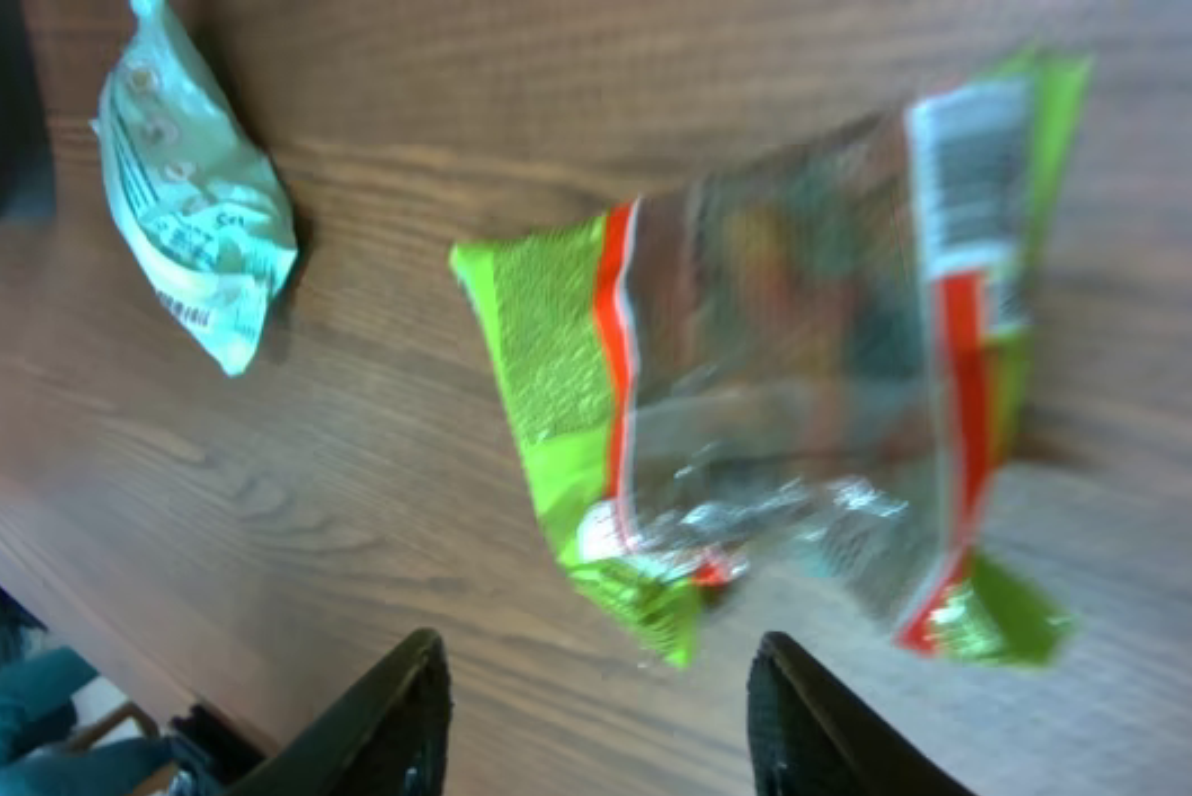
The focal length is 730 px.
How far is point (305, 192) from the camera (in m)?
0.285
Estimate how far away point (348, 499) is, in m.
0.326
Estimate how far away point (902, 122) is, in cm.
16.3
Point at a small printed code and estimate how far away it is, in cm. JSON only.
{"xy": [192, 316], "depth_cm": 28.4}
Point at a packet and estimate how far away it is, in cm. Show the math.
Location: (192, 190)
Edges: (117, 226), (256, 146)
Span in the image = √((256 - 117)² + (226 - 146)²) = 160 px
Actual span ≈ 5.8 cm
Distance = focal length × actual span / span in the image = 730 × 5.8 / 160 = 26.5 cm
